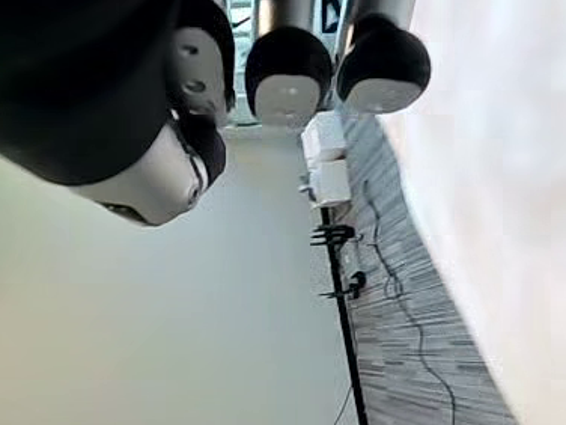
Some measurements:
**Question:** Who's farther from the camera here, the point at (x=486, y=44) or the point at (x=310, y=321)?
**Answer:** the point at (x=310, y=321)

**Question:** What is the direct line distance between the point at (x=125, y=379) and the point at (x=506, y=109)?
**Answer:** Around 162.7 cm, point to point.

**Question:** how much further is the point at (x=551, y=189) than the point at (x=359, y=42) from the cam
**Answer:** That's about 15.1 cm.

